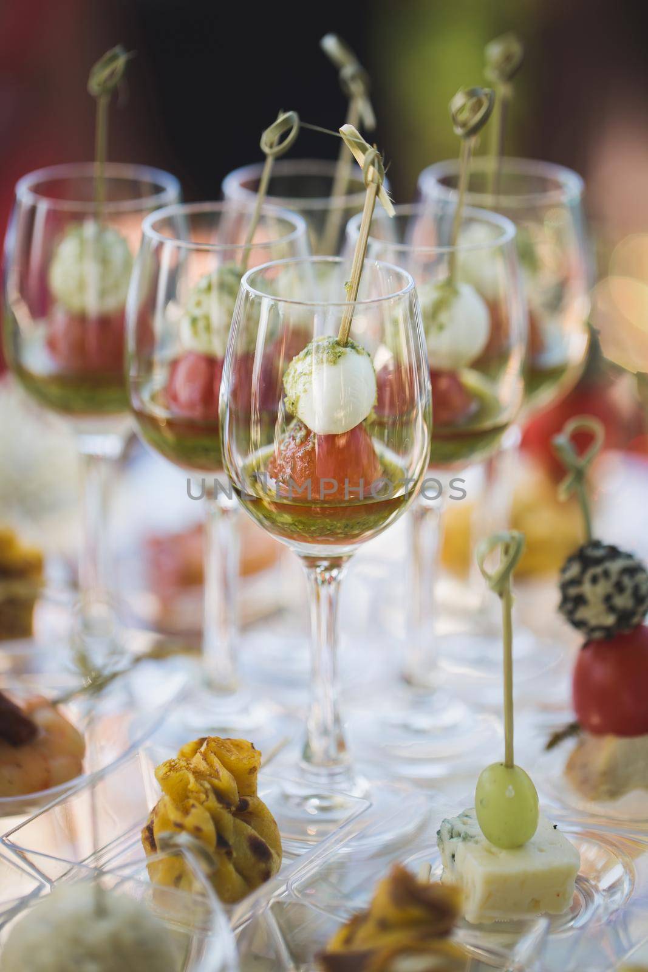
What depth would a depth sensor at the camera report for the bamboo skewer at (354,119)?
The distance between the lens and the bamboo skewer at (354,119) is 60.8 cm.
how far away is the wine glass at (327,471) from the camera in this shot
In camera coordinates, the wine glass at (327,471) has a depth of 46.0 cm.
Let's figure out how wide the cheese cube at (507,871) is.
Edge to edge, the cheese cube at (507,871) spans 2.8 cm.
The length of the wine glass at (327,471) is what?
The length of the wine glass at (327,471) is about 15.0 cm.
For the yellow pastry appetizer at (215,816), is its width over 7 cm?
No
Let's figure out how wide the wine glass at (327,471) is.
Measured across, the wine glass at (327,471) comes to 5.0 cm.
